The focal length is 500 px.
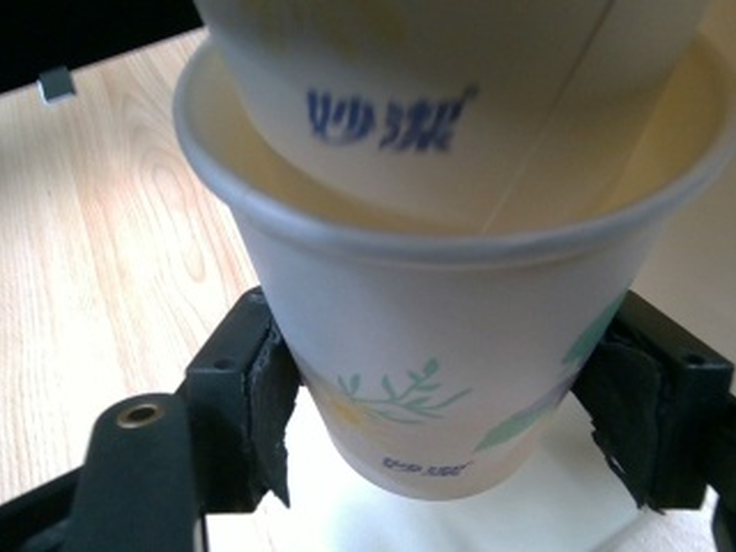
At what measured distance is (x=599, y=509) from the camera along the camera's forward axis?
14.0cm

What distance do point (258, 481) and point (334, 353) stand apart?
0.081 ft

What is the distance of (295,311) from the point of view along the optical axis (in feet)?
0.21

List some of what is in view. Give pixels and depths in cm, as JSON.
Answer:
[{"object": "bottom paper cup", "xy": [431, 357], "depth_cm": 5.8}]

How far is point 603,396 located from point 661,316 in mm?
16

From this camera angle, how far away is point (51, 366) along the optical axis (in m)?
0.21

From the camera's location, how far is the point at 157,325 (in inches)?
8.72

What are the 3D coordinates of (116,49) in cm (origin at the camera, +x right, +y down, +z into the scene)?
(-21.7, -19.5, 43.8)

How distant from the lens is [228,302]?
0.735ft

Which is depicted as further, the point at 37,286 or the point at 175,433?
the point at 37,286

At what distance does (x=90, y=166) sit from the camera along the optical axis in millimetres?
306

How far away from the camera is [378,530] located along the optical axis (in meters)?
0.15

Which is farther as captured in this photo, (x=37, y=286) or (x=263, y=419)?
(x=37, y=286)

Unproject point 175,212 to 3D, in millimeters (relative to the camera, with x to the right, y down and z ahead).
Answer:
(-101, -33, 268)

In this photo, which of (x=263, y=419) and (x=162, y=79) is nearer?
(x=263, y=419)

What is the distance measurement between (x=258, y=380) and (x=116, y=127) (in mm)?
320

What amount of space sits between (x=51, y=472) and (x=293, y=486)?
9.4 cm

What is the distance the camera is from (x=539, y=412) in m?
0.07
